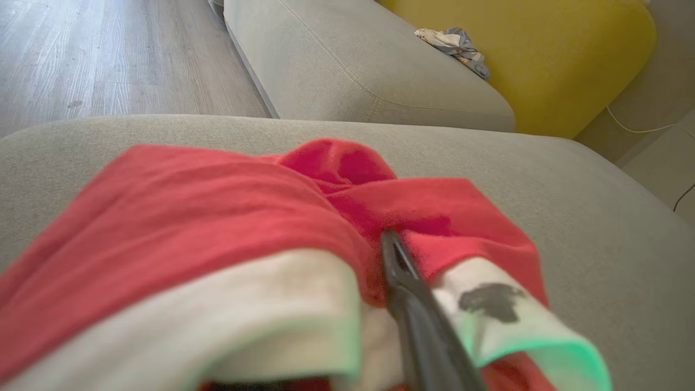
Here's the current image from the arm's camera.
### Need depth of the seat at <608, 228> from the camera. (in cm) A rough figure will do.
34 centimeters.

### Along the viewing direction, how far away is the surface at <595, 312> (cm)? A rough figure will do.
22 centimeters.

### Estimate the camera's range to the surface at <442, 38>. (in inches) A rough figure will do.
30 inches.

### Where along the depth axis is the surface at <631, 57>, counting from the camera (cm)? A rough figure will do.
66 centimeters.

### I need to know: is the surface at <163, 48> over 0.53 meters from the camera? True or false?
True.

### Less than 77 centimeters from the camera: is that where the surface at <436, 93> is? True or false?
True.

